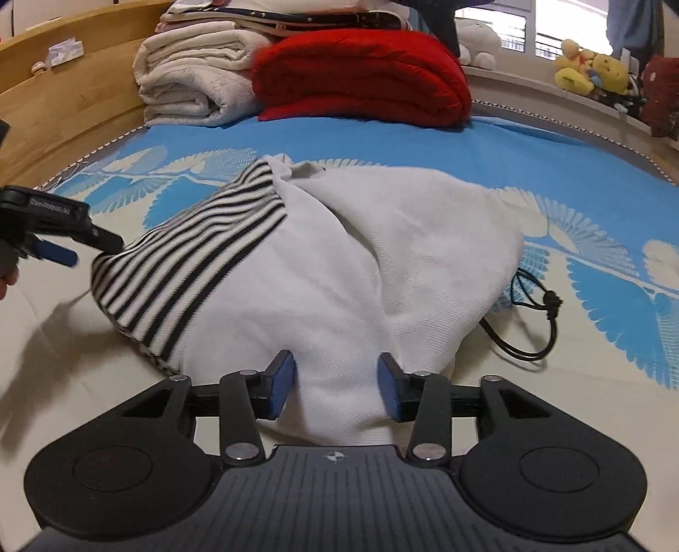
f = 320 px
farther-by the surface at (173, 76) vs the surface at (335, 330)	63.8 cm
less depth (the surface at (321, 433) vs the surface at (390, 281))	The surface at (321, 433)
the surface at (287, 206) observed depth	21.4 cm
depth to the surface at (144, 123)	103.0 cm
distance the surface at (335, 330) to the surface at (173, 76)	111.8 cm
estimated 3D distance, the surface at (425, 266) to the surface at (321, 433)	10.8 cm
depth reading for the surface at (425, 266)	17.9 cm
